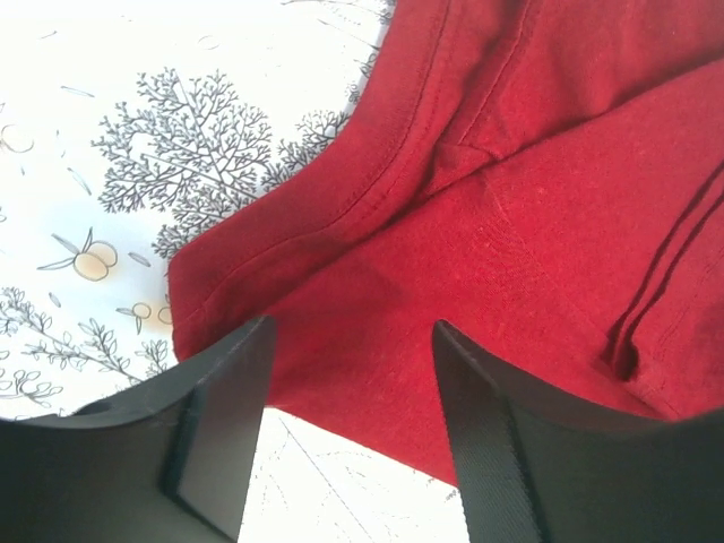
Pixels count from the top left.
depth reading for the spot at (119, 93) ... 13.3 cm
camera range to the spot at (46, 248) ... 14.5 cm
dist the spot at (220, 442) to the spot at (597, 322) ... 16.6 cm
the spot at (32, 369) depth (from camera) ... 15.9 cm
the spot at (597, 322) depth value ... 19.1 cm
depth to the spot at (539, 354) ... 19.2 cm
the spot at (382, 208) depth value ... 15.3 cm
